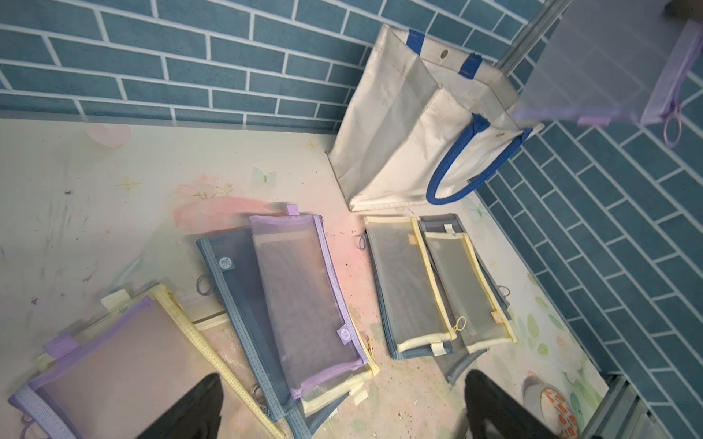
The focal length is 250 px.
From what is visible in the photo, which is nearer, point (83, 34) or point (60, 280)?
point (60, 280)

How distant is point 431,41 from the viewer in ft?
1.368

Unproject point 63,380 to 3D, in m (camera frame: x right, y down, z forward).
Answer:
(-0.267, 0.129, 0.233)

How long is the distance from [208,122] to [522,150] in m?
0.778

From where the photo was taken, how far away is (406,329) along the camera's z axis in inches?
15.39

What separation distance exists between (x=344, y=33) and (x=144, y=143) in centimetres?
38.3

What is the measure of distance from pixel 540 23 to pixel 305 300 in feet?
2.640

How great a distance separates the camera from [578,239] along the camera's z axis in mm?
609

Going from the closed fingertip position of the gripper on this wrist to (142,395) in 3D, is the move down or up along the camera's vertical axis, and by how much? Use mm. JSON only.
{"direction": "down", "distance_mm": 103}

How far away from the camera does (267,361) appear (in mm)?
301

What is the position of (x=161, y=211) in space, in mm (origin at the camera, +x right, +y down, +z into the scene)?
(-259, -32, 350)

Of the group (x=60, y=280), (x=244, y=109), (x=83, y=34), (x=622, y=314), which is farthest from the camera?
(x=622, y=314)

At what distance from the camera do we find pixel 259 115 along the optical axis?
1.691ft

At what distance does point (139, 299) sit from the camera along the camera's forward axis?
290 millimetres

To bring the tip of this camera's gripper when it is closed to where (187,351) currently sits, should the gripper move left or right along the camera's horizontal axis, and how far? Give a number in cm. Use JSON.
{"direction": "left", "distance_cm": 18.0}

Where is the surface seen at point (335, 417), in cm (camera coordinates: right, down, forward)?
(-1.0, 21.6, 31.1)

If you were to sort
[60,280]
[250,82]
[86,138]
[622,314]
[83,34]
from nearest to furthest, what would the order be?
[60,280], [83,34], [86,138], [250,82], [622,314]

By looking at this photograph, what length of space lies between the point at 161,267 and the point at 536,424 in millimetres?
380

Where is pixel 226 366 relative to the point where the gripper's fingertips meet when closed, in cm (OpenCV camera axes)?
(-13.7, 9.2, 19.1)

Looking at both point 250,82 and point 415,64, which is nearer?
point 415,64

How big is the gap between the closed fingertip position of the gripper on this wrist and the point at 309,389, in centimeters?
22.7

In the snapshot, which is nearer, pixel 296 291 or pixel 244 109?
pixel 296 291

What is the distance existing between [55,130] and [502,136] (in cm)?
67.1

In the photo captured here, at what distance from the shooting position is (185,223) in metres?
0.355

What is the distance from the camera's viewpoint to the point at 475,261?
52.1cm

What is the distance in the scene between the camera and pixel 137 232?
12.80 inches

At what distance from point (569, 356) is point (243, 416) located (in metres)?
0.672
